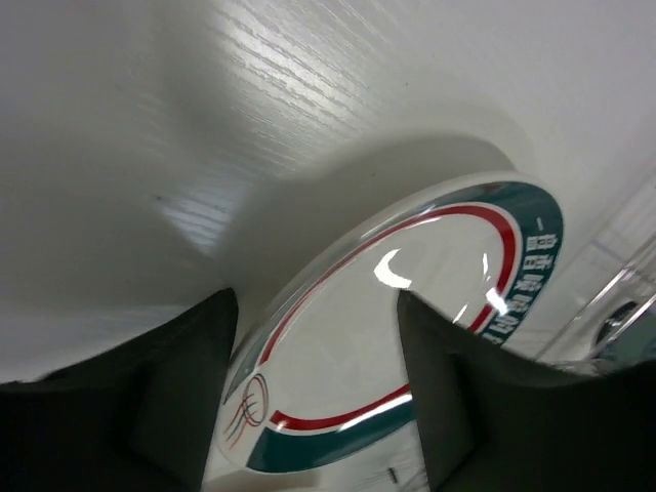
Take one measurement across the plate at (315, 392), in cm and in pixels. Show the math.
Actual span: about 17.5 cm
Edges: (227, 457), (542, 187)
Apparent span = sqrt((542 - 227)^2 + (457 - 187)^2) = 415 px
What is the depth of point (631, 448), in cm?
3.8
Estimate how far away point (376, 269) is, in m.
0.162
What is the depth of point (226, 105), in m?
0.102
